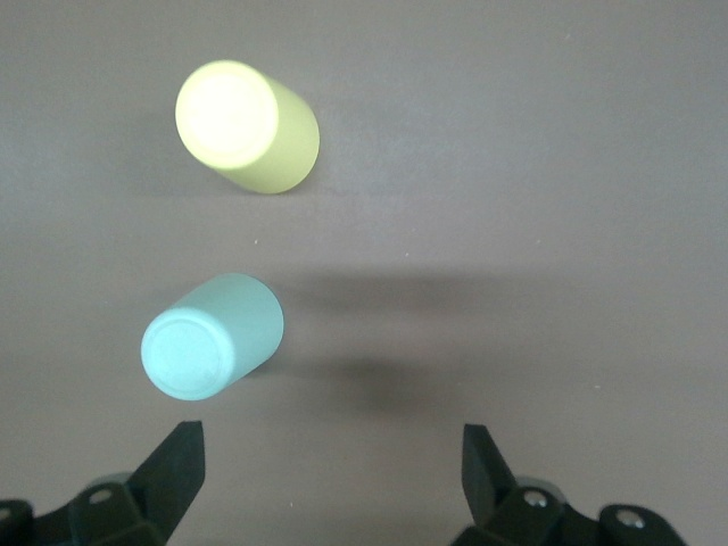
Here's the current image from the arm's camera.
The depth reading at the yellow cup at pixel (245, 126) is 234 mm.
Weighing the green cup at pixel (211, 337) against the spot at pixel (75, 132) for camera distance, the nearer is the green cup at pixel (211, 337).
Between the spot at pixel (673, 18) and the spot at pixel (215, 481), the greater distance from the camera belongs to the spot at pixel (215, 481).
